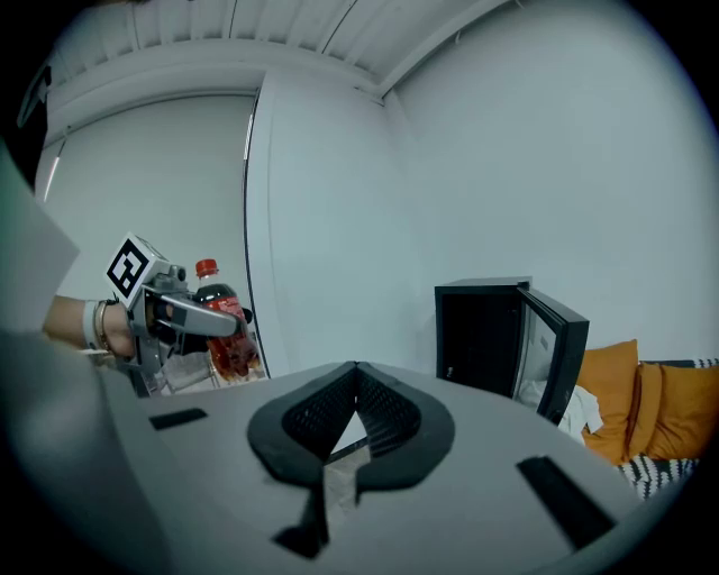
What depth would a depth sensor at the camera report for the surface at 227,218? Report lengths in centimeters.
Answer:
72.8
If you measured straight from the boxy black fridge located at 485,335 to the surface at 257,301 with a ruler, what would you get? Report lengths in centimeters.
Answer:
117.7
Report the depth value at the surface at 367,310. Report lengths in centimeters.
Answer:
96.6
